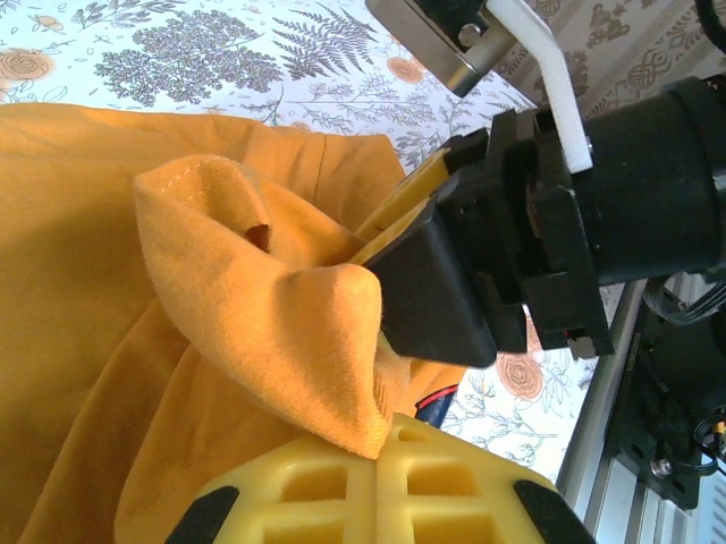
What is the distance between the point at (x=383, y=175) and the point at (x=167, y=231), measured point to point? In cm, please. Number only. -> 20.8
What is the distance between the point at (x=491, y=111) and the point at (x=691, y=434), measured point to point? In cm, please. Number only. -> 35.6
What is the distance between the point at (x=169, y=495) and the point at (x=209, y=238), measured point to point? In cm, please. Number only. -> 11.0
Distance of the point at (x=491, y=111) from the lens? In cm, please. Number only. -> 48.8
Depth of the point at (x=383, y=175) from the viewer? In cm, please. Number only. -> 28.4
What depth does the camera see the point at (x=395, y=132) at? In cm, please. Number only. -> 40.2
Find the depth of the point at (x=209, y=238). In cm, please. Number only. -> 8.8
Depth reading at the point at (x=167, y=231)? In cm, please. Number only. -> 9.0
